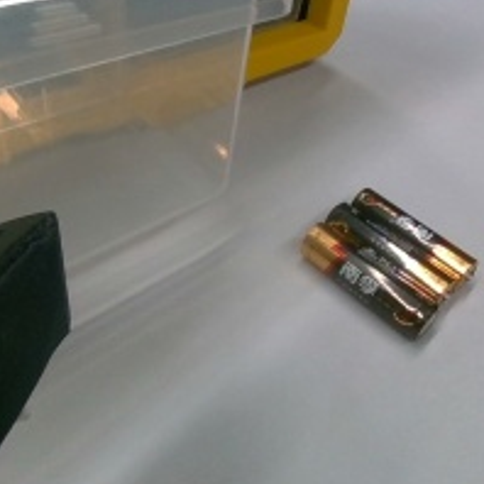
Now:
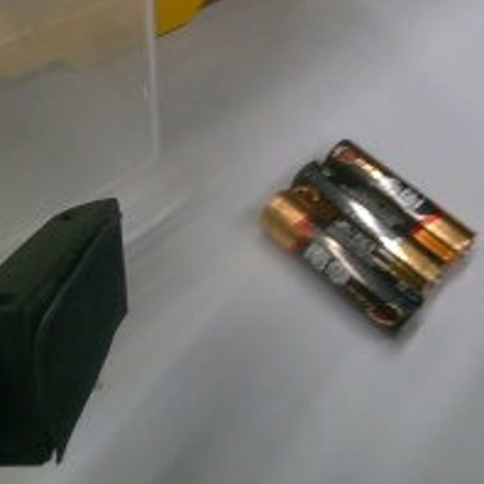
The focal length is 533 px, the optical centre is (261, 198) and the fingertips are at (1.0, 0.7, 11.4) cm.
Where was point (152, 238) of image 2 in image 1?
[212, 259]
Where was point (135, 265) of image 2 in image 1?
[197, 279]
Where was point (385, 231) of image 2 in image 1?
[403, 254]
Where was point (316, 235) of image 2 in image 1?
[349, 256]
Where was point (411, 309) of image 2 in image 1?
[429, 313]
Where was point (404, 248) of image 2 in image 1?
[420, 268]
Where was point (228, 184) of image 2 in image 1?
[271, 221]
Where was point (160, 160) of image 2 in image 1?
[218, 198]
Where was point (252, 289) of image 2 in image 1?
[294, 299]
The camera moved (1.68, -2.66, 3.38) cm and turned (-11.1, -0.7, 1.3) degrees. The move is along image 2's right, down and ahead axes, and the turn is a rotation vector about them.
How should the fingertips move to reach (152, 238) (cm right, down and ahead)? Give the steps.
Match in image 1: (212, 259)
Lens distortion: small
Without the rotation = (212, 259) rotated by (11.1, 0.7, -1.3) degrees = (219, 156)
Parallax in y = 156 - 238 = -82 px
Pixels from centre = 156 - 198 = -42 px
Depth = (focal length * move down - pixels from centre * move ahead) / parallax = (533 * (-2.66) - (-42) * 3.38) / (-82) = (-1417.78 - (-141.96)) / (-82) = -1275.82 / (-82) = 15.6 cm
Right of the camera = (x - centre x) * depth / focal length = (152 - 261) * 15.6 / 533 = -3.2 cm
Down from the camera = (y - centre y) * depth / focal length = (238 - 198) * 15.6 / 533 = 1.2 cm
From the fingertips = (right, down, depth) - fingertips = (-3.2, 1.2, 15.6) - (1.0, 0.7, 11.4) = (-4.2, 0.5, 4.2) cm
Between the fingers? no
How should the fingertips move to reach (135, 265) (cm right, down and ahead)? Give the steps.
Match in image 1: (197, 279)
Lens distortion: small
Without the rotation = (197, 279) rotated by (11.1, 0.7, -1.3) degrees = (205, 176)
Parallax in y = 176 - 265 = -89 px
Pixels from centre = 176 - 198 = -22 px
Depth = (focal length * move down - pixels from centre * move ahead) / parallax = (533 * (-2.66) - (-22) * 3.38) / (-89) = (-1417.78 - (-74.36)) / (-89) = -1343.42 / (-89) = 15.1 cm
Right of the camera = (x - centre x) * depth / focal length = (135 - 261) * 15.1 / 533 = -3.6 cm
Down from the camera = (y - centre y) * depth / focal length = (265 - 198) * 15.1 / 533 = 1.9 cm
From the fingertips = (right, down, depth) - fingertips = (-3.6, 1.9, 15.1) - (1.0, 0.7, 11.4) = (-4.6, 1.2, 3.7) cm
Between the fingers? no
